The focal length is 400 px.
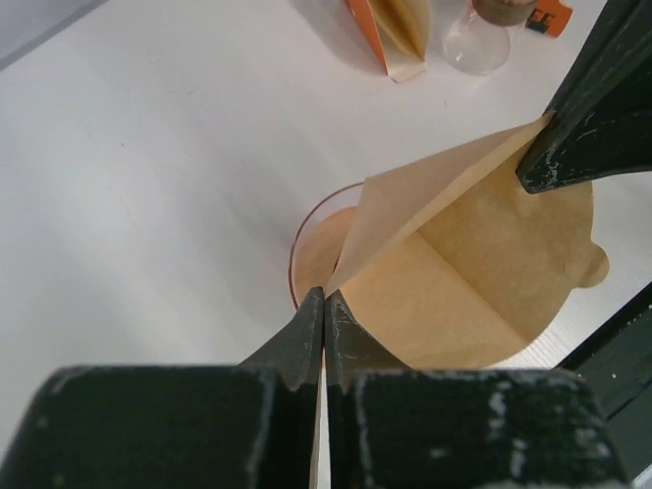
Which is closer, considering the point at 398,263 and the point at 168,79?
the point at 398,263

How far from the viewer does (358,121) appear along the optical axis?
1.599ft

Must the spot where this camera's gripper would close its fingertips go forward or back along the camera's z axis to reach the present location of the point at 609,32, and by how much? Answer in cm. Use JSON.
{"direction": "back", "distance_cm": 4.6}

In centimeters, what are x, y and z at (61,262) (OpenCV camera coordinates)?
(-32.1, 2.4, 46.1)

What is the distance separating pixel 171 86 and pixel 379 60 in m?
0.266

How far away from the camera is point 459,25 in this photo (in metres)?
0.507

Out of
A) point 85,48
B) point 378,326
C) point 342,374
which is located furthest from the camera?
point 85,48

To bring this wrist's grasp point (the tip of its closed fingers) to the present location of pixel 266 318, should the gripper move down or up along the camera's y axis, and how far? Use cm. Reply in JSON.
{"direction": "down", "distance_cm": 6.9}

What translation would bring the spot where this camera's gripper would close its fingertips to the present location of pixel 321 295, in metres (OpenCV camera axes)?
(-0.002, 0.000, -0.020)

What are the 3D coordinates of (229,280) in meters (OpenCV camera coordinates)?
(-0.118, 0.044, 0.456)

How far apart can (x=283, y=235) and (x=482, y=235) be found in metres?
0.319

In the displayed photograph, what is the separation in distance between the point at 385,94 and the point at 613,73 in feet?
1.349

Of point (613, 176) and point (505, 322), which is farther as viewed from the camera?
point (613, 176)

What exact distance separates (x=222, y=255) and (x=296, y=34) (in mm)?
300

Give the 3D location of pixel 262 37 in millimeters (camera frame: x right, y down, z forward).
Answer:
(-90, -265, 508)

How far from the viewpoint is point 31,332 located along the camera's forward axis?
0.447 meters

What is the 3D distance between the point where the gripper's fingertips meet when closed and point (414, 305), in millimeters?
45

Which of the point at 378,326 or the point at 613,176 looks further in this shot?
the point at 613,176

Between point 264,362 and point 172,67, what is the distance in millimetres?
527

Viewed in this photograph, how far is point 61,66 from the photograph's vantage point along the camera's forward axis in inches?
19.91

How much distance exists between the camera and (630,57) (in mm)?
102

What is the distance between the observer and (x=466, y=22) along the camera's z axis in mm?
508

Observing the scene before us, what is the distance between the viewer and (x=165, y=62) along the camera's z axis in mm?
504

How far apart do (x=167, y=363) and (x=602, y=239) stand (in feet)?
1.717

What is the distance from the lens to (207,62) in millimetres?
503

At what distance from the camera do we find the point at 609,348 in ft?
1.434

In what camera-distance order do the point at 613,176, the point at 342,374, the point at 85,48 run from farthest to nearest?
the point at 85,48, the point at 613,176, the point at 342,374
